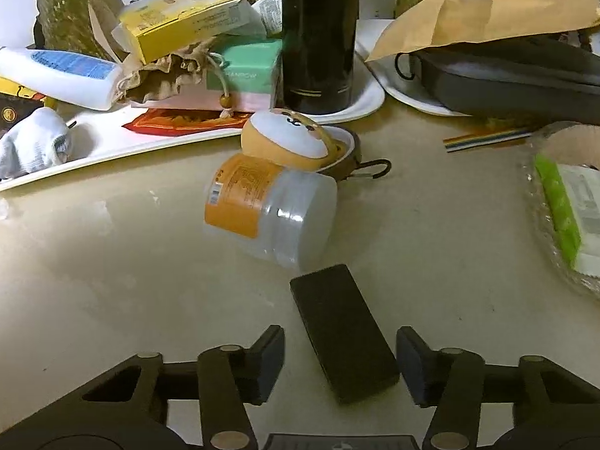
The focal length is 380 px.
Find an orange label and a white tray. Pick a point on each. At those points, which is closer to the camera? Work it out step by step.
Orange label: at (242, 182), depth ≈ 18.2 cm
White tray: at (100, 139), depth ≈ 29.4 cm
Depths: 18.2 < 29.4
Closer to the camera: orange label
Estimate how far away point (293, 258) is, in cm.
18.3
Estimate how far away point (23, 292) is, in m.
0.189
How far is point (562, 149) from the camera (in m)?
0.267
